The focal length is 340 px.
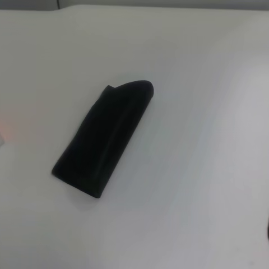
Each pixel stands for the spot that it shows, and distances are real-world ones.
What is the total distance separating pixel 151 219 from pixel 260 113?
21.7 centimetres

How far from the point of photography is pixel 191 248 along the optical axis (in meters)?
0.363

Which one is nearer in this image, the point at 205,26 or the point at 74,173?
the point at 74,173

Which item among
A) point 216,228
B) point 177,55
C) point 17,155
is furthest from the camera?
point 177,55

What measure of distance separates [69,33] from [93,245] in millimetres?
349

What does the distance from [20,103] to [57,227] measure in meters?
0.188

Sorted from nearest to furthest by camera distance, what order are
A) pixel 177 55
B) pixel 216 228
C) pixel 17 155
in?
pixel 216 228
pixel 17 155
pixel 177 55

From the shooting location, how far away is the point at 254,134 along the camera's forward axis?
0.449m

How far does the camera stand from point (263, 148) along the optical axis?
17.20 inches

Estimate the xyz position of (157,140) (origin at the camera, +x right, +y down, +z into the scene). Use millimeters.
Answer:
(30, 8, 444)

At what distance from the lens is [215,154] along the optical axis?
0.432 metres

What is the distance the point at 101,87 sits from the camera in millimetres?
498

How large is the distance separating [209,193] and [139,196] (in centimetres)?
8.3

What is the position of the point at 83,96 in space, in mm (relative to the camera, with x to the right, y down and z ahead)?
(-71, -53, 487)

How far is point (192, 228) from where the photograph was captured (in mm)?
375

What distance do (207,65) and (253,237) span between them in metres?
0.268

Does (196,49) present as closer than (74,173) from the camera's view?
No

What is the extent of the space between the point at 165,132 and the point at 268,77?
189 mm

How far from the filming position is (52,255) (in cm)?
35.9

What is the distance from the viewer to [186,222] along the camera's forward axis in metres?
0.379

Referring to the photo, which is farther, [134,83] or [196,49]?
[196,49]

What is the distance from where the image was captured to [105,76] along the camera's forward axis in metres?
0.510

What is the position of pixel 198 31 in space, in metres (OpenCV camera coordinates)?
(0.106, -0.170, 0.573)
